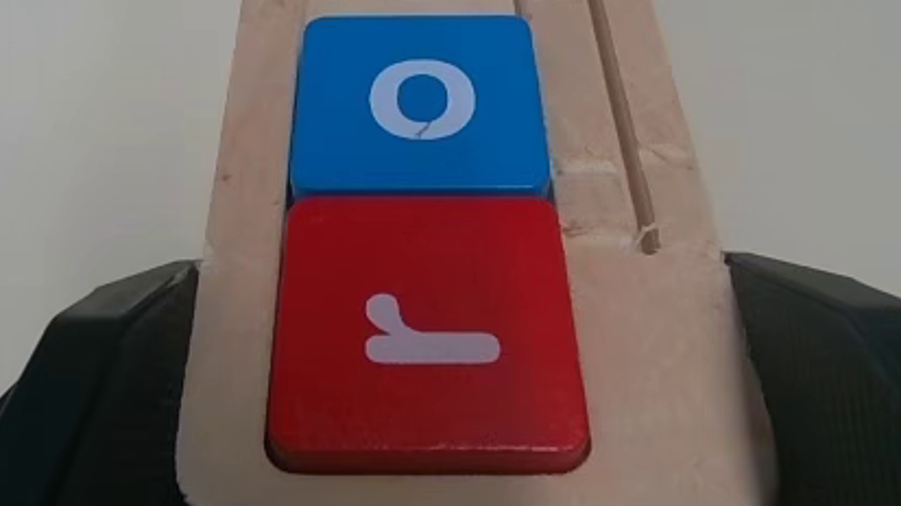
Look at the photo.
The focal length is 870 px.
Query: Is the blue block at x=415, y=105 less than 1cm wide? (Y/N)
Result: N
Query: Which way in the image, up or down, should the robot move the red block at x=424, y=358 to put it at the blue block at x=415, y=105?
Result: up
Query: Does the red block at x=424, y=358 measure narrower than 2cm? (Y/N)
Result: N
